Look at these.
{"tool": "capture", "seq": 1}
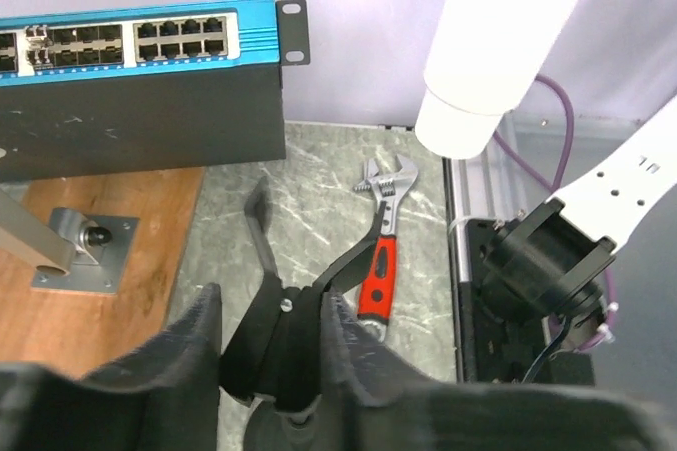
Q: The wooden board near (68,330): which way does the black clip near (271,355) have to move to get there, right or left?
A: left
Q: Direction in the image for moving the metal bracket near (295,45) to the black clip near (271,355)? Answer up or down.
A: down
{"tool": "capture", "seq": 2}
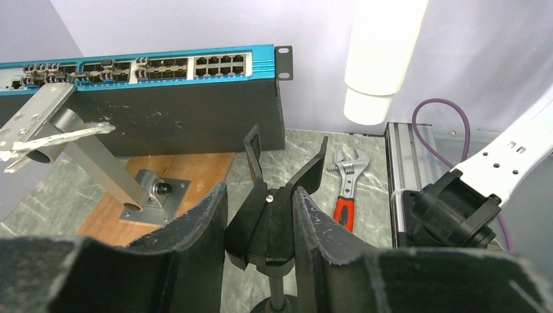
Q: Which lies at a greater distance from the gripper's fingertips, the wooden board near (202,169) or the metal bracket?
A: wooden board
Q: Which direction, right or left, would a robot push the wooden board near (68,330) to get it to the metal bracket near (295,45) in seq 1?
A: right
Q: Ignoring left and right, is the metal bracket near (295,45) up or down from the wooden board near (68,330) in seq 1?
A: up
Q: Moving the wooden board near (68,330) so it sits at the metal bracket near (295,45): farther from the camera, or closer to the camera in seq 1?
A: closer
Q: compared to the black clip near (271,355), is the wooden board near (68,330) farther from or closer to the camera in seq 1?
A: farther
